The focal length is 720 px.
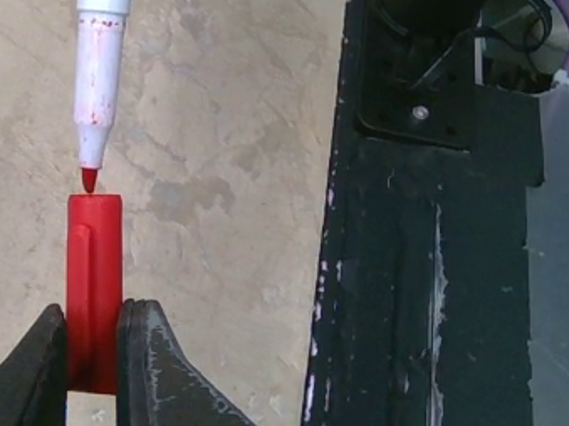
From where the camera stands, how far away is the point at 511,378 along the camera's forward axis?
391 millimetres

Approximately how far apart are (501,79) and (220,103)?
178mm

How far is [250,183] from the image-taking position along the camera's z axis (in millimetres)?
412

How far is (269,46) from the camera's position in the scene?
0.459m

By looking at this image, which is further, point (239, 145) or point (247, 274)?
point (239, 145)

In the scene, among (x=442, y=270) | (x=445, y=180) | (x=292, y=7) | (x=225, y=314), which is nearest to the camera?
(x=225, y=314)

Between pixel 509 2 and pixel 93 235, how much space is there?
0.385 m

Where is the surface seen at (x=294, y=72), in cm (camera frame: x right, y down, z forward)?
(0.5, -8.7, 45.4)

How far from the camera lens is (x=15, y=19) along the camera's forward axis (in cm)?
42.4

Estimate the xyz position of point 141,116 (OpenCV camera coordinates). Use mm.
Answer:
(-84, -57, 415)

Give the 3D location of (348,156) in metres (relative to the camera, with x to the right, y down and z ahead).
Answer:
(0.035, -0.033, 0.433)

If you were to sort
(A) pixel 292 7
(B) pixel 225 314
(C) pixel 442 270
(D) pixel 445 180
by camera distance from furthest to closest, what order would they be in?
(A) pixel 292 7 → (D) pixel 445 180 → (C) pixel 442 270 → (B) pixel 225 314

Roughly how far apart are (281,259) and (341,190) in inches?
2.23

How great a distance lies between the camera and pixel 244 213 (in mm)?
403

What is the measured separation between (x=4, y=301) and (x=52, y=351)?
0.874ft

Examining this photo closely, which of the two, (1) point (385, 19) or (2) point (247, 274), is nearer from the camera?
(2) point (247, 274)

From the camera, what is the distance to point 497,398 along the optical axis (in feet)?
1.260

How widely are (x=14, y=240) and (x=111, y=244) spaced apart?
0.253 meters

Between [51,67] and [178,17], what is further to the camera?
[178,17]

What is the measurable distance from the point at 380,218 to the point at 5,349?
21.4cm

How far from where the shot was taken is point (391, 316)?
39.3 centimetres

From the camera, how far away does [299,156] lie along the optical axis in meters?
0.428

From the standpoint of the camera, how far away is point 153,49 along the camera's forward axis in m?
0.438
